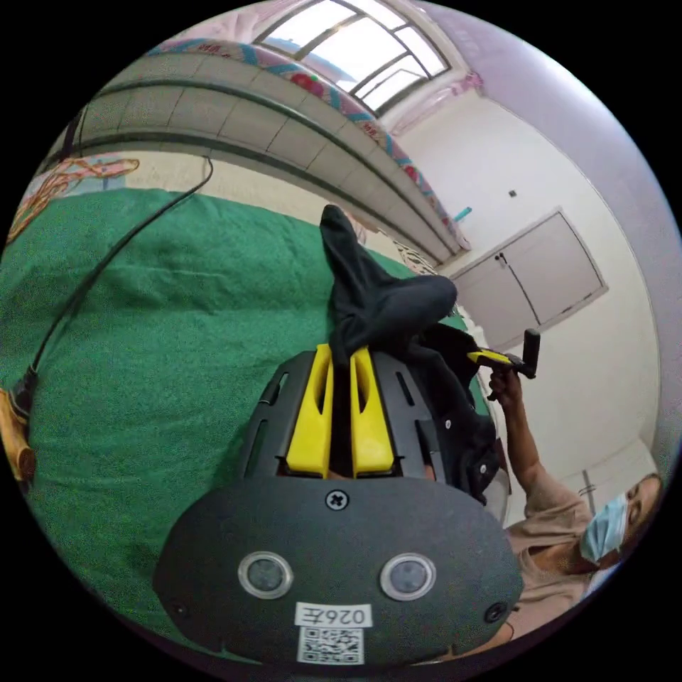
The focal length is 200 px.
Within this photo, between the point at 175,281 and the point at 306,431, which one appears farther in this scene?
the point at 175,281

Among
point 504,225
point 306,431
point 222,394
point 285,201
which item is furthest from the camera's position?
point 504,225

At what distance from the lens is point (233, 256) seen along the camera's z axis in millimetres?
200

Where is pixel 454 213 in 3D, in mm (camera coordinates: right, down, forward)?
(1391, -1696, 1973)

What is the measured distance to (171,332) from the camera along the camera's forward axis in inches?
5.54

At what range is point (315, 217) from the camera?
15.46 inches

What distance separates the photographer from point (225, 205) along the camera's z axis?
0.706 feet

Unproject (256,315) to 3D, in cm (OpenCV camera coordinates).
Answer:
(-10.1, -3.7, 21.4)

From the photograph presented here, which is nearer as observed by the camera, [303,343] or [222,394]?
[222,394]

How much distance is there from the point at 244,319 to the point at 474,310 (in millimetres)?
2516

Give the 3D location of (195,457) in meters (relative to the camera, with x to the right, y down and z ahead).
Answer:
(-0.113, 0.084, 0.112)

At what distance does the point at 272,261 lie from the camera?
0.24 metres

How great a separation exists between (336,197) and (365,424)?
47.51 inches

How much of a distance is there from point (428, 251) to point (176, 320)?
2230 millimetres

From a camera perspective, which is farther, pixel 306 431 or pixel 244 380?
pixel 244 380

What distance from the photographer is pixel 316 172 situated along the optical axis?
0.73 m

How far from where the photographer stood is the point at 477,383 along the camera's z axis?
2.339 ft

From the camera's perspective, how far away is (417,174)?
2.859 feet

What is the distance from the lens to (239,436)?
14.2 centimetres

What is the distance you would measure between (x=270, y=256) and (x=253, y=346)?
12.6 centimetres

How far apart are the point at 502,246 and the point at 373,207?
1772mm

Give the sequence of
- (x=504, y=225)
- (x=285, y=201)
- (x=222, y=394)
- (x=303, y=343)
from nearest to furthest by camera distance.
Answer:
(x=222, y=394) → (x=303, y=343) → (x=285, y=201) → (x=504, y=225)

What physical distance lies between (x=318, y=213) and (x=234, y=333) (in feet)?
1.27
